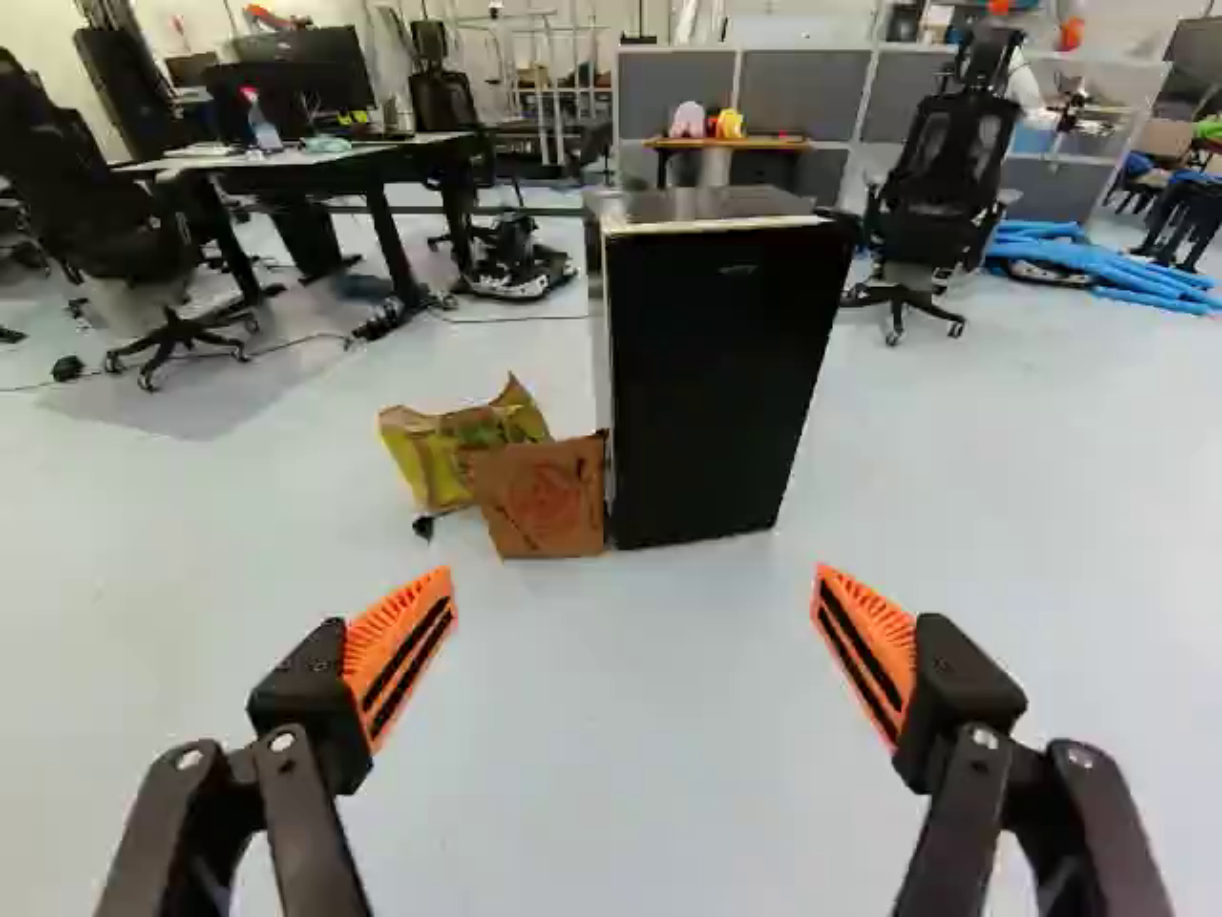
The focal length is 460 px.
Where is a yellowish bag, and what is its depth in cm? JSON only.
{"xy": [426, 444], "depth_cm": 131.2}
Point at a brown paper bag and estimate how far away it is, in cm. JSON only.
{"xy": [537, 488], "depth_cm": 115.0}
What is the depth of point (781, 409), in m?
1.02
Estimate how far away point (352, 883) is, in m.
0.08
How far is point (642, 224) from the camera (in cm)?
79.4
